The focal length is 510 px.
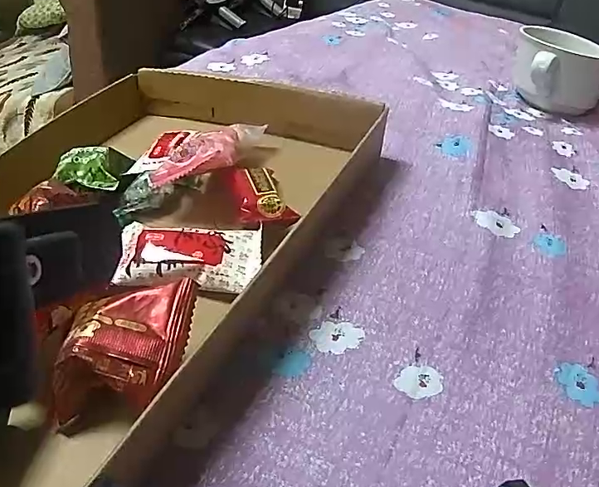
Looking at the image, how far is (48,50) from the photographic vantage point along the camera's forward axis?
2.058 metres

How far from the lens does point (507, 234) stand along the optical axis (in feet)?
0.878

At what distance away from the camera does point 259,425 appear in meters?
0.179

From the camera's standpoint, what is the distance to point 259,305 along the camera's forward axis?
0.208 m

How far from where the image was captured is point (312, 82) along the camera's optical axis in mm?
426

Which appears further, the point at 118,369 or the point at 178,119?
the point at 178,119

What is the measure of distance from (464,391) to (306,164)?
7.10 inches

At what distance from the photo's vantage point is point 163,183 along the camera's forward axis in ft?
0.851

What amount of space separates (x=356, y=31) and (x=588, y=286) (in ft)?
1.415

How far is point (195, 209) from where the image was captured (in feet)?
0.923

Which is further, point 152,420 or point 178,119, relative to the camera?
point 178,119

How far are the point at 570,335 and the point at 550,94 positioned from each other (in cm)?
26.6

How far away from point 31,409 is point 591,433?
0.748ft

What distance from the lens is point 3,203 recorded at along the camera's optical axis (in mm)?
293

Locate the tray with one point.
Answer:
[247, 318]

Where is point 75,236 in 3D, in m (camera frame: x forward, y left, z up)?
(0.092, 0.043, 0.003)

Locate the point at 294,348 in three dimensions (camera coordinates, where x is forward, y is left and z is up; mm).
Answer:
(208, 2, -43)

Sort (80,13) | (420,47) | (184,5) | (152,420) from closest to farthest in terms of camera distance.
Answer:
(152,420)
(420,47)
(80,13)
(184,5)
